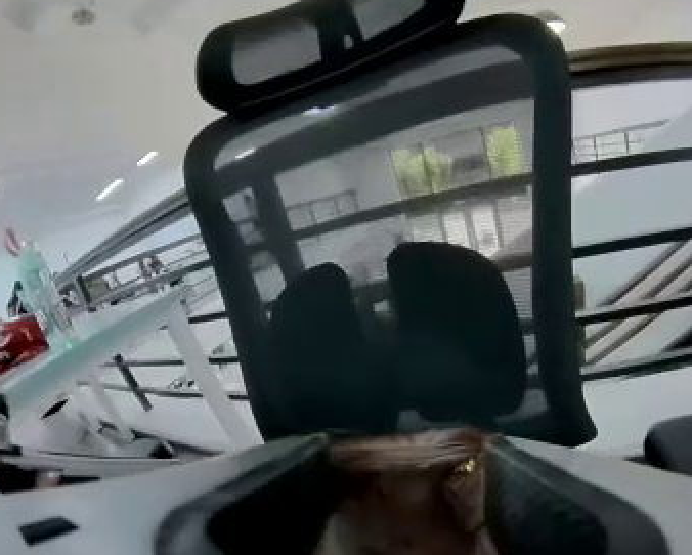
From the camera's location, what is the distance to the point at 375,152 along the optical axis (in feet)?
1.11

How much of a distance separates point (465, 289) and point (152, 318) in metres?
0.81

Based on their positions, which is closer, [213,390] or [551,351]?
[551,351]

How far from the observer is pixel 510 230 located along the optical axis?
0.28 metres

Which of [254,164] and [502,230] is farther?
[254,164]

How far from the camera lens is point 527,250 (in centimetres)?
27.7

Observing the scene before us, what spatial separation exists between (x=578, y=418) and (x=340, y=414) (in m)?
0.29

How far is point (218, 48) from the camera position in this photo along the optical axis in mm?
368

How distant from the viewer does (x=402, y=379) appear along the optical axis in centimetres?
34.6

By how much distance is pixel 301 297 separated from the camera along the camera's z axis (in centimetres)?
38.9

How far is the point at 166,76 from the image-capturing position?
374.2 cm

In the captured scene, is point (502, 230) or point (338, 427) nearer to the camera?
point (502, 230)

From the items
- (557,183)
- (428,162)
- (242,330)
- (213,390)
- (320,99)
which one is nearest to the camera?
(557,183)

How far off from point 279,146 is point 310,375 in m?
0.30

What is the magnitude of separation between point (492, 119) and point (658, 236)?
0.56 m

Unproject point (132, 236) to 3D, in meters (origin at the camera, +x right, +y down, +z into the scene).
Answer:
(-0.792, -0.153, 1.056)

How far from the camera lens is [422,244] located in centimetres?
32.4

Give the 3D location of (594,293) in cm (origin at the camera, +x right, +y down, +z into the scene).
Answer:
(166.6, 10.0, 166.6)

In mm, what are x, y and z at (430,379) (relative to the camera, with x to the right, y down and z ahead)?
(95, 118, 332)

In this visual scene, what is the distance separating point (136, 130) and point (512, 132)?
17.610ft

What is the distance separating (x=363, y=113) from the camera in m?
0.34

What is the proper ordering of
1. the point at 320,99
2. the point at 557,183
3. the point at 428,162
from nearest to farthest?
1. the point at 557,183
2. the point at 428,162
3. the point at 320,99

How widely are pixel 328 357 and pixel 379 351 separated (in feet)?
0.23
